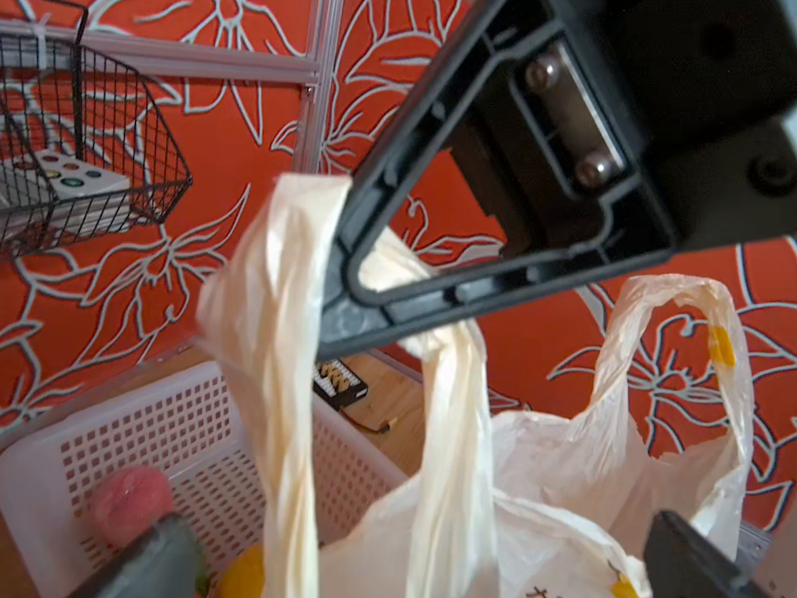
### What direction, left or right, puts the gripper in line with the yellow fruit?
Left.

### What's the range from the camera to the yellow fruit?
38.0 centimeters.

